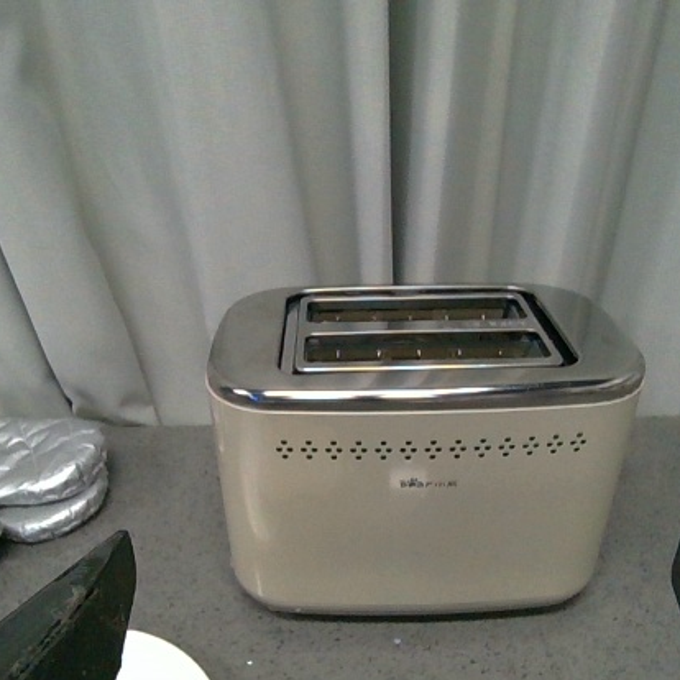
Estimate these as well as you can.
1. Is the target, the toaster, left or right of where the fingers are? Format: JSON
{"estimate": "right"}
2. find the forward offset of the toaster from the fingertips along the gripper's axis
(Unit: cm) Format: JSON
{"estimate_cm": 21.6}
